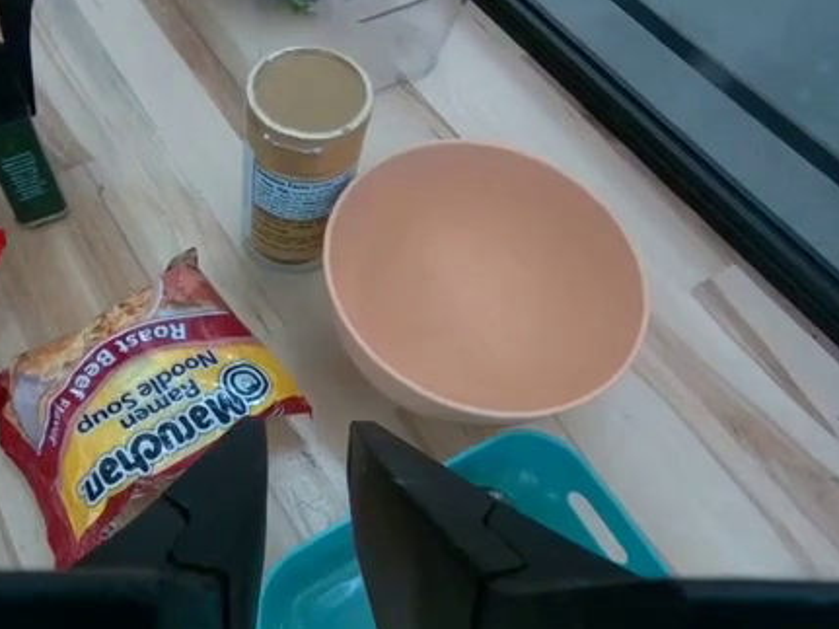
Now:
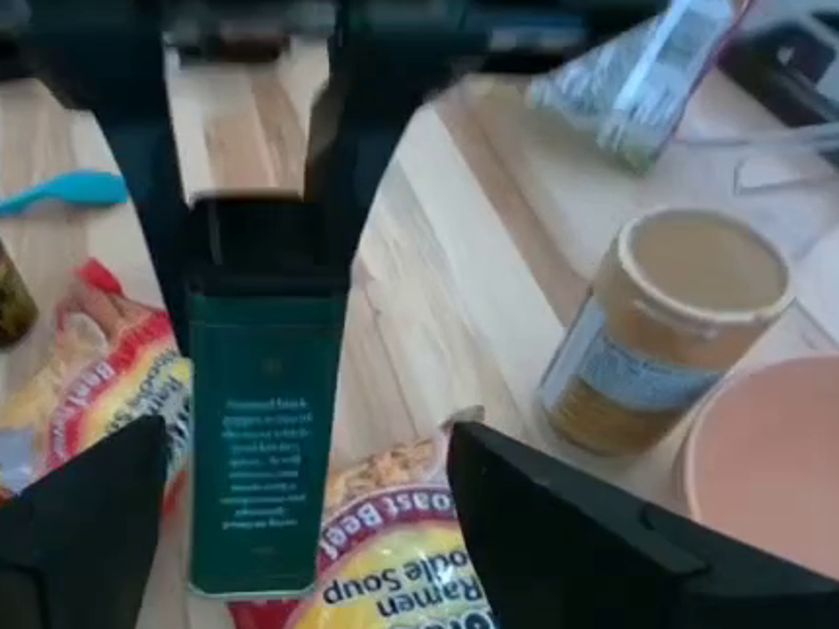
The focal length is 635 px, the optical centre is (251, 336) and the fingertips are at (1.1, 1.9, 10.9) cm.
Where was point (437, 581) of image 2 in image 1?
[164, 391]
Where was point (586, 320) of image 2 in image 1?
[248, 157]
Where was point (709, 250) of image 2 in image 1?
[316, 80]
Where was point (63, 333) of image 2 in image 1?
out of view
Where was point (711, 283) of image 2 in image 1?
[320, 108]
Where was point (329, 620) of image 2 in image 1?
[86, 444]
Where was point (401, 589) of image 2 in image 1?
[137, 404]
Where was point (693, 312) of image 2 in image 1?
[302, 136]
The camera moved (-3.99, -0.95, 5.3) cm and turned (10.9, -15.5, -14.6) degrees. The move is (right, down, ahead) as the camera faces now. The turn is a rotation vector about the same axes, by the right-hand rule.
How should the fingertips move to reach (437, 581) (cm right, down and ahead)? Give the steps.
Match in image 1: (164, 391)
Lens distortion: small
Corrected for the turn = (164, 391) rotated by (-10.9, 15.5, 14.6) degrees = (308, 513)
Disparity in x = 308 - 437 = -129 px
Pixels from centre = 308 - 251 = 57 px
Depth = (focal length * move right - pixels from centre * move ahead) / disparity = (635 * (-3.99) - 57 * 5.3) / (-129) = (-2533.65 - 302.1) / (-129) = -2835.75 / (-129) = 22.0 cm
Right of the camera = (x - centre x) * depth / focal length = (437 - 251) * 22.0 / 635 = 6.4 cm
Down from the camera = (y - centre y) * depth / focal length = (581 - 336) * 22.0 / 635 = 8.5 cm
Offset = (right, down, depth) - fingertips = (6.4, 8.5, 22.0) - (1.1, 1.9, 10.9) = (5.3, 6.6, 11.1) cm
Between the fingers? no
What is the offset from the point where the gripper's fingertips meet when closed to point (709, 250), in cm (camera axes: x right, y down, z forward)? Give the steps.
Match in image 1: (316, 80)
Lens distortion: small
Corrected for the turn = (316, 80) rotated by (-10.9, 15.5, 14.6) degrees = (540, 244)
Disparity in x = 540 - 709 = -169 px
Pixels from centre = 540 - 251 = 289 px
Depth = (focal length * move right - pixels from centre * move ahead) / disparity = (635 * (-3.99) - 289 * 5.3) / (-169) = (-2533.65 - 1531.7) / (-169) = -4065.35 / (-169) = 24.1 cm
Right of the camera ≈ 17.6 cm
Down from the camera ≈ -3.3 cm
Offset = (right, down, depth) - fingertips = (17.6, -3.3, 24.1) - (1.1, 1.9, 10.9) = (16.5, -5.2, 13.2) cm
Between the fingers? no
